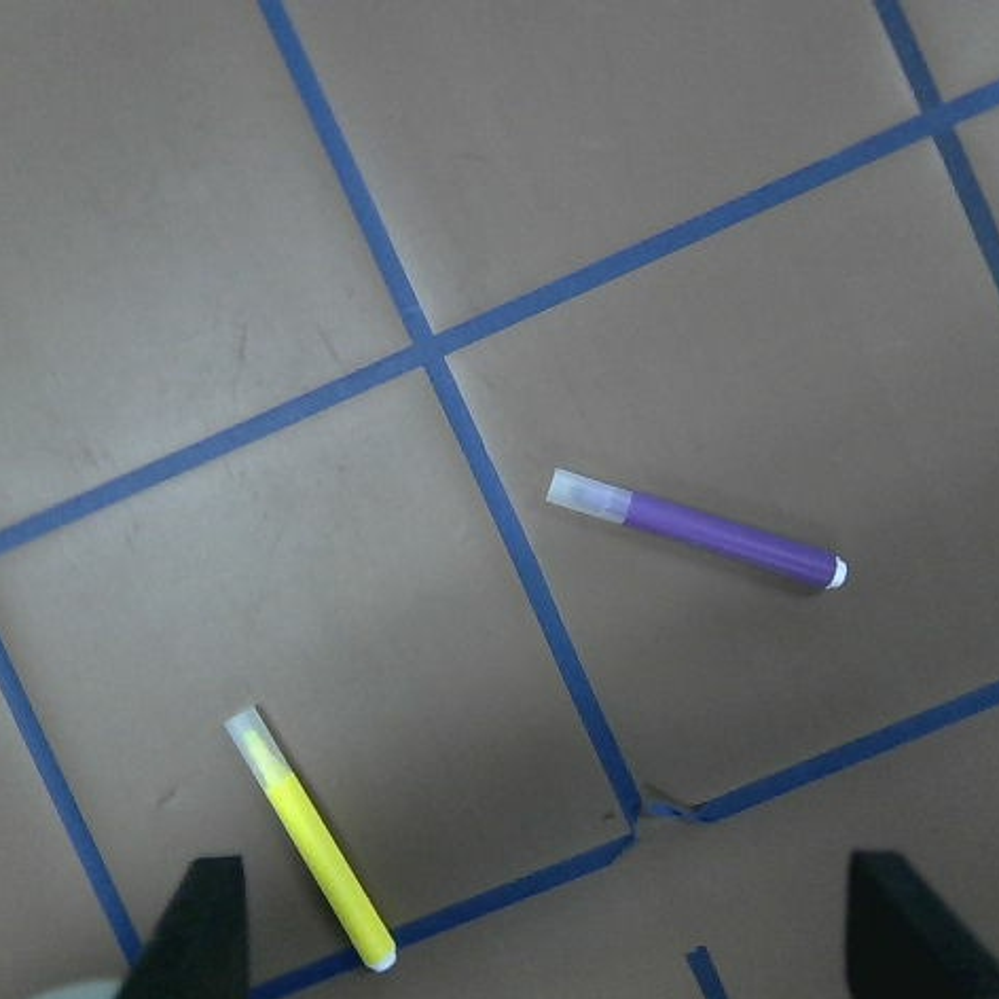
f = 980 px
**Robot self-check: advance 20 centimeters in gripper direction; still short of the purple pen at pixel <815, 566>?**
Yep

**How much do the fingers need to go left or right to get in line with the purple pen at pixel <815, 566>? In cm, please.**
Right 13.4 centimeters

